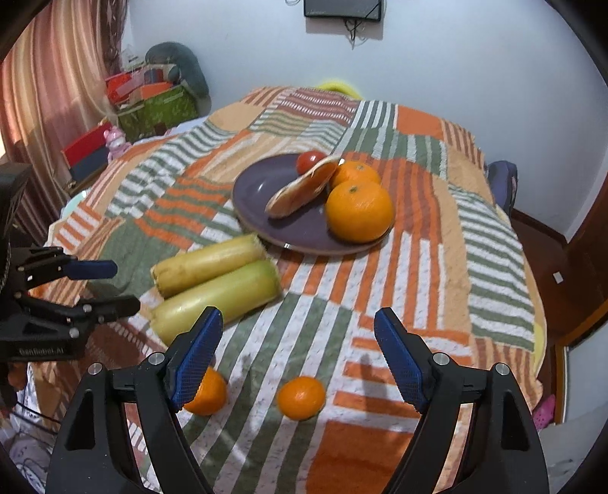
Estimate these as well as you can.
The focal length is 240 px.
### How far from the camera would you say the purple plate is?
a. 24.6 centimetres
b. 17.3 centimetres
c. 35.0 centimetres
a

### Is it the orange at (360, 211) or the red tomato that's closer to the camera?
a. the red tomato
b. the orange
b

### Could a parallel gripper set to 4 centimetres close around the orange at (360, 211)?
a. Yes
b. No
b

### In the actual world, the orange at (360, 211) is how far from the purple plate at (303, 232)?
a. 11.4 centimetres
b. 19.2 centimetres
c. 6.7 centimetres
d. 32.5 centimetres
c

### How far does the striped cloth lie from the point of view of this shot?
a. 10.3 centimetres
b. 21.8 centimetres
b

